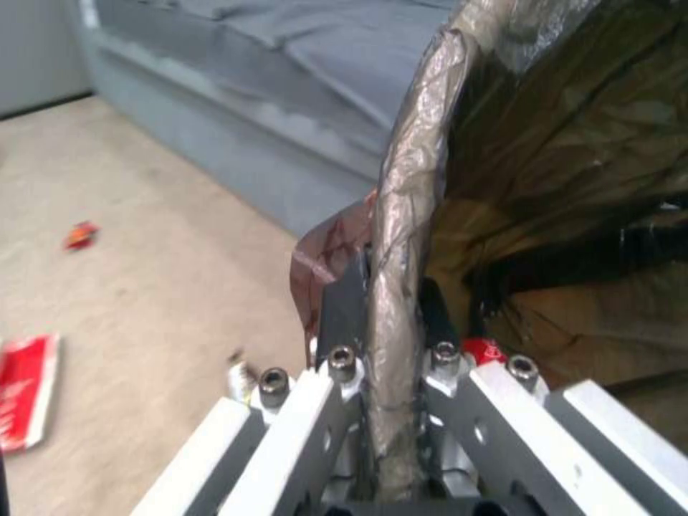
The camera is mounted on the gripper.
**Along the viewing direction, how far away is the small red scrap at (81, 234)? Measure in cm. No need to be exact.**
69 centimetres.

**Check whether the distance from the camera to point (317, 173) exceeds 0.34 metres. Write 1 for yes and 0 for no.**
1

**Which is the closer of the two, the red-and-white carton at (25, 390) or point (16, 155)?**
The red-and-white carton at (25, 390).

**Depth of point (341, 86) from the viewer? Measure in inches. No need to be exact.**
19 inches.

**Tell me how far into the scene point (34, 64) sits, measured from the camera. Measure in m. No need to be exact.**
1.10 metres.

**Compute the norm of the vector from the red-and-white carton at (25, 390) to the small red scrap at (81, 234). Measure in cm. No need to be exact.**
30 centimetres.

